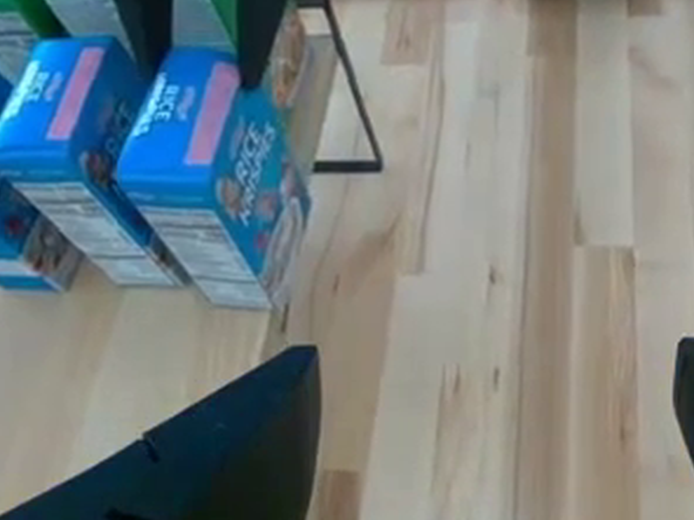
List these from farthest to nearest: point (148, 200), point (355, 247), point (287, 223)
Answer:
1. point (355, 247)
2. point (287, 223)
3. point (148, 200)

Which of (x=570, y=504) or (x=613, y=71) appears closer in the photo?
(x=570, y=504)

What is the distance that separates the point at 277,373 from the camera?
9.6 centimetres

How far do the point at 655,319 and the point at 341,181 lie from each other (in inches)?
10.76

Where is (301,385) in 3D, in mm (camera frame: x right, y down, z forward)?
(-5, 15, 95)

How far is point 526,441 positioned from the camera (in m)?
0.488

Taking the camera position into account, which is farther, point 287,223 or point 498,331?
point 498,331

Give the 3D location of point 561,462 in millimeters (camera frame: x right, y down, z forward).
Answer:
(138, 130, 476)

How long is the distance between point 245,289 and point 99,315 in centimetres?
10.1

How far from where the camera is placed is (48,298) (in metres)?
0.451

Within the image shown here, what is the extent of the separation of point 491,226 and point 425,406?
0.151 m

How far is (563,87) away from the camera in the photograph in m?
0.629

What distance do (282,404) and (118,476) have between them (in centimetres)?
2.3

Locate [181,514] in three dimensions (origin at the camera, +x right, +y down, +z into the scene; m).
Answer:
(-0.013, 0.021, 0.065)

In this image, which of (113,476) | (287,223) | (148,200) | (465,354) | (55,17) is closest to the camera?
(113,476)

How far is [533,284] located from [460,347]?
0.234 ft

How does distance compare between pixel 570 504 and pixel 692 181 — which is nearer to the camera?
pixel 570 504

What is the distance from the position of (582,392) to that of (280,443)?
1.454 feet

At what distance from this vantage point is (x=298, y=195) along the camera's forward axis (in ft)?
1.370

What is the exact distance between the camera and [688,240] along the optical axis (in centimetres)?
53.0

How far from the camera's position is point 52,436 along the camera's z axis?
405 millimetres

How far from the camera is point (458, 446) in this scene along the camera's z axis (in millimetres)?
498

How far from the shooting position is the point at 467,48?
0.678 meters
